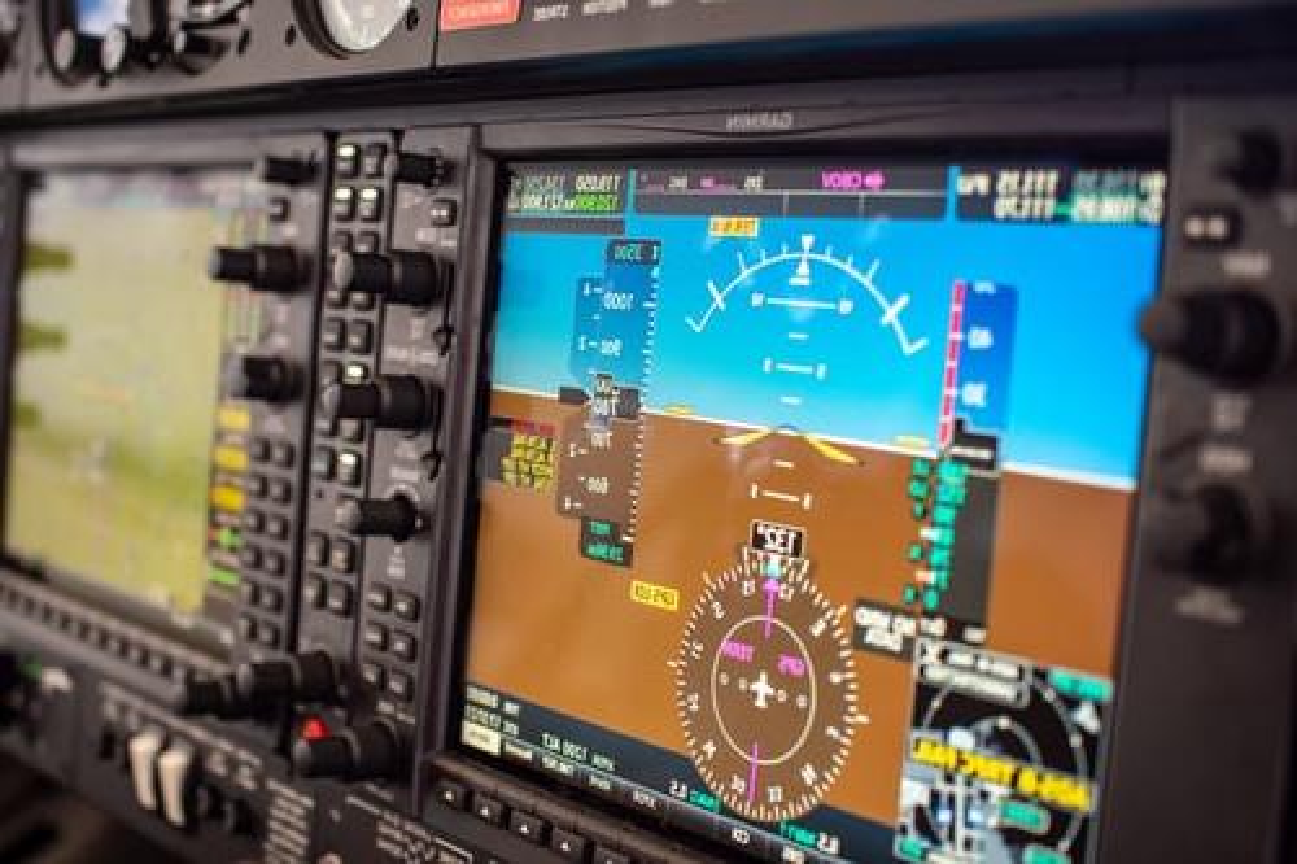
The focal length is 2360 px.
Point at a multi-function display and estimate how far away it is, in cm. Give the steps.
Pixel: (818, 496)
Opposite edges: (771, 854), (859, 159)
Size in the image = √((859 − 771)² + (854 − 159)²) = 701 px
Actual size ≈ 15.8 cm
Depth = focal length × actual size ÷ size in the image = 2360 × 15.8 ÷ 701 = 53.2 cm
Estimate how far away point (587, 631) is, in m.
0.586
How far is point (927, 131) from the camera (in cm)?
50.9
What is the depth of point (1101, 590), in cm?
48.3
